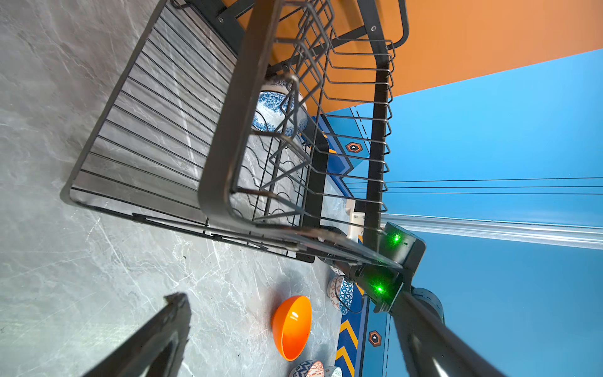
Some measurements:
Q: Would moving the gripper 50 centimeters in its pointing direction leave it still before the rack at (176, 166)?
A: No.
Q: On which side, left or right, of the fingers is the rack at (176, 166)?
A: Easy: left.
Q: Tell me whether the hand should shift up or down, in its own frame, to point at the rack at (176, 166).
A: The gripper should go down.
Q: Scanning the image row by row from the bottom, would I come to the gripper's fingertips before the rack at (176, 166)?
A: Yes.
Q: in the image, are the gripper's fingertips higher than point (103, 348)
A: Yes.
